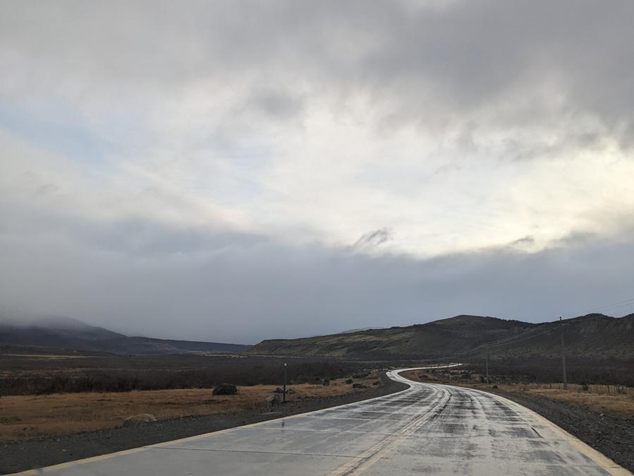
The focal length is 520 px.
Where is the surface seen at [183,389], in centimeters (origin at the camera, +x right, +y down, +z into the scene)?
(-1181, 1334, 4541)

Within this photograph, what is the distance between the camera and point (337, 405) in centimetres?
2403

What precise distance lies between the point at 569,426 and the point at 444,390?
26.9 m

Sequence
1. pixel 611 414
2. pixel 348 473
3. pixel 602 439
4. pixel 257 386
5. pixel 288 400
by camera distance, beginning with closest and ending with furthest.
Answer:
pixel 348 473 < pixel 602 439 < pixel 611 414 < pixel 288 400 < pixel 257 386

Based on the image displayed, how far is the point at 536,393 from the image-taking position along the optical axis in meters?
40.4

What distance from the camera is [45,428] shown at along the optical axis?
18.2 m

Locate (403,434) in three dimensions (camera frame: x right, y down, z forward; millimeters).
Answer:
(2270, 5181, 13586)

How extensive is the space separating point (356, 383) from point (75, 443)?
159 ft

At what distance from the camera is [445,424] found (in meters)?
16.5

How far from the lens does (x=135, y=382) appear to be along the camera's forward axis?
1839 inches

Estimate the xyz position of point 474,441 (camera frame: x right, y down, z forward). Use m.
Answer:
(3.86, 4.99, 12.63)

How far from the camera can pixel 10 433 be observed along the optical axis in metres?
16.7

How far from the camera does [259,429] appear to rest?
14281 millimetres

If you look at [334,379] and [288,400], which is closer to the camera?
[288,400]

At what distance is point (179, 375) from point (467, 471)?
183 feet

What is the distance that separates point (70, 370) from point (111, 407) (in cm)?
5338

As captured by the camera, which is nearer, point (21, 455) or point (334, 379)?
point (21, 455)

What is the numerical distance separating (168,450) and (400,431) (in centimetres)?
658

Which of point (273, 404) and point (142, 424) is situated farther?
point (273, 404)

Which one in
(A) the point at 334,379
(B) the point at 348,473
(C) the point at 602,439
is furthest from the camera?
(A) the point at 334,379

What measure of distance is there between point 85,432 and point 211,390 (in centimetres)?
2899

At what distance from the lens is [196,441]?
12.0 meters

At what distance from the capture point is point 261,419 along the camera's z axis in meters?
17.4
